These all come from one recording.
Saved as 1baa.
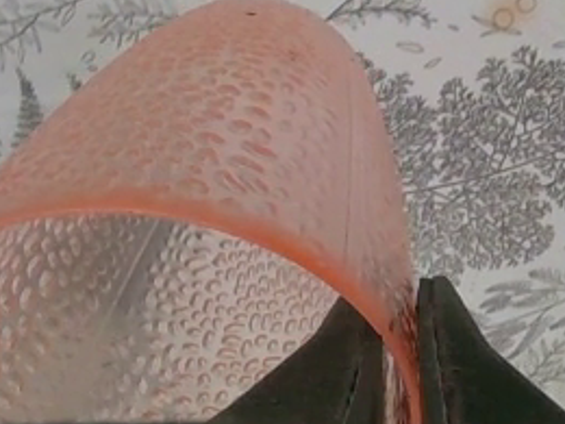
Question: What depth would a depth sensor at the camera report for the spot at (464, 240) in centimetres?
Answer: 32.1

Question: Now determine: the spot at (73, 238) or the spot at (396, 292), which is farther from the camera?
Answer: spot at (73, 238)

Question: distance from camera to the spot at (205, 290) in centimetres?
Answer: 18.3

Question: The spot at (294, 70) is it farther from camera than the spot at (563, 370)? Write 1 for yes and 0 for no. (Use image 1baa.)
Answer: 0

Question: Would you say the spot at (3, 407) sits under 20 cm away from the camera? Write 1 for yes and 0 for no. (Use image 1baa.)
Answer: 1

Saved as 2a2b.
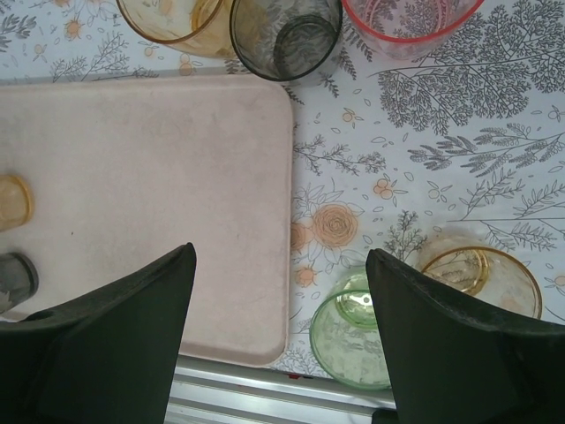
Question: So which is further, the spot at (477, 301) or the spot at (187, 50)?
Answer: spot at (187, 50)

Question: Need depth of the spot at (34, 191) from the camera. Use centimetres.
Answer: 38.5

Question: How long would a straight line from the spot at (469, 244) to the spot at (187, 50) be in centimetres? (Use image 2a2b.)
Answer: 23.0

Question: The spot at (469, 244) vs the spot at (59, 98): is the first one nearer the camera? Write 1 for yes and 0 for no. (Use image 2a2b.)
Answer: 1

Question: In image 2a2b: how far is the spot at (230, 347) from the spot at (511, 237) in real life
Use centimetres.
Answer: 27.2

